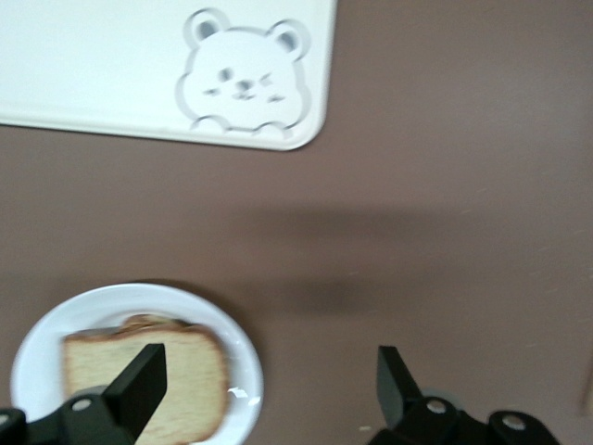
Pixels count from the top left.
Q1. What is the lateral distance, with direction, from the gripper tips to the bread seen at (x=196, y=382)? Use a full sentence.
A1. The horizontal offset in the image from the tool tip to the bread seen at (x=196, y=382) is 0.082 m left.

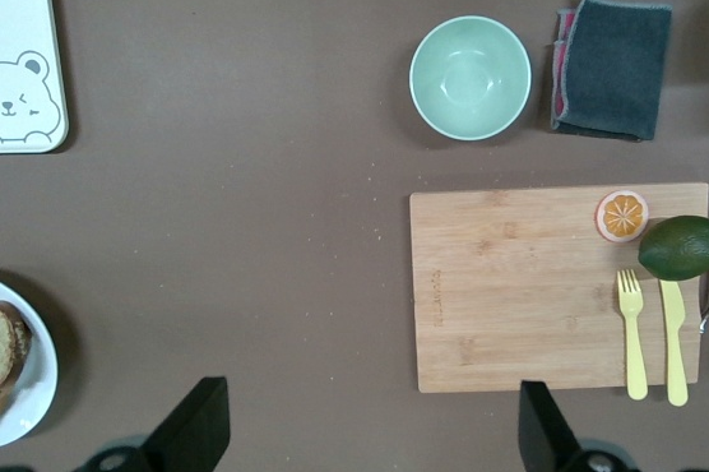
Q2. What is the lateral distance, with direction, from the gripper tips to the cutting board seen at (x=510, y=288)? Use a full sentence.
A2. The horizontal offset in the image from the tool tip to the cutting board seen at (x=510, y=288) is 0.128 m right.

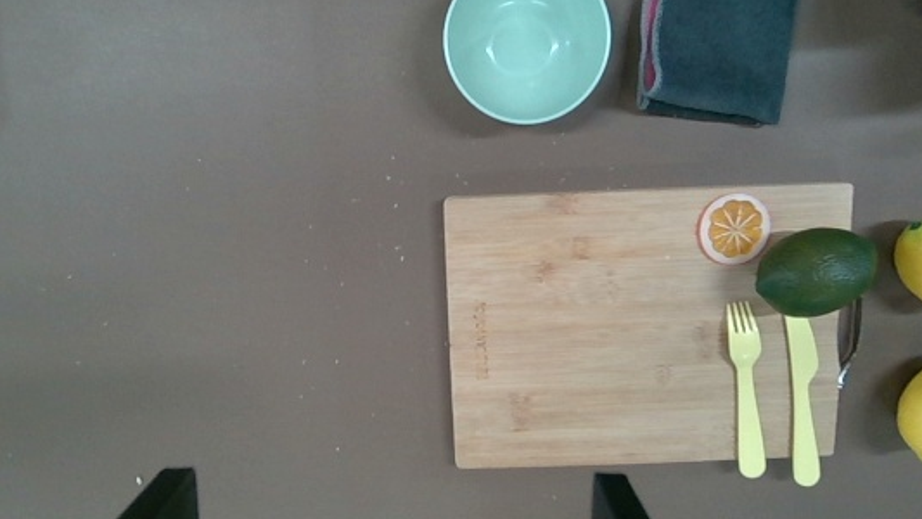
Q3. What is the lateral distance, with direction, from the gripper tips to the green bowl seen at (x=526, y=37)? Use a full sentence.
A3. The horizontal offset in the image from the tool tip to the green bowl seen at (x=526, y=37) is 0.077 m right.

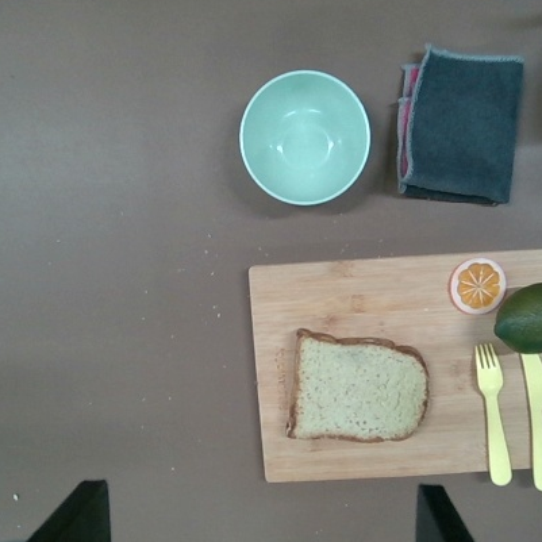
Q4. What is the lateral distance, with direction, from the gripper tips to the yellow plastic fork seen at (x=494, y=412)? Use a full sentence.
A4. The horizontal offset in the image from the tool tip to the yellow plastic fork seen at (x=494, y=412) is 0.219 m right.

